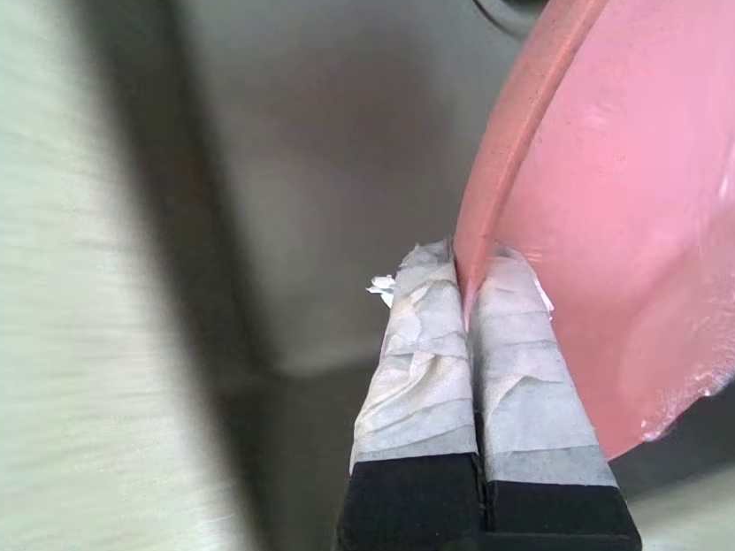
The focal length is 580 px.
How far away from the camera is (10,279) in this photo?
182 mm

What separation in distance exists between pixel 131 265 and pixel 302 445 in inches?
8.50

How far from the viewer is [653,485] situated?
0.914ft

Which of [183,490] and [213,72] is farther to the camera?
[213,72]

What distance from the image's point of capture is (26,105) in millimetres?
176

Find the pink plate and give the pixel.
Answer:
[683,193]

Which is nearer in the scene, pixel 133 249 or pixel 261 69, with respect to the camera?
pixel 133 249

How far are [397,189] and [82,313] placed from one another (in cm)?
27.9

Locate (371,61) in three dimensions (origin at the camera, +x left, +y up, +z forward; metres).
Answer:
(-0.004, 0.149, 0.405)

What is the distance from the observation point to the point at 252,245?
1.388ft

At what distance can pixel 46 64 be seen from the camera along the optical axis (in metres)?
0.174

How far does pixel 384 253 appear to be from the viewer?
440 millimetres

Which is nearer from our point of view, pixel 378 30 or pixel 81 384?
pixel 81 384

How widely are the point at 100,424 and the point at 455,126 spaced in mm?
319

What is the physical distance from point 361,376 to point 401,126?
0.190 m

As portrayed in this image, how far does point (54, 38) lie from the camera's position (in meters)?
0.174

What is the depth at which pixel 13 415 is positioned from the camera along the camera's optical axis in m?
0.191

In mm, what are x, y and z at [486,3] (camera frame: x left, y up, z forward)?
(-85, 192, 404)
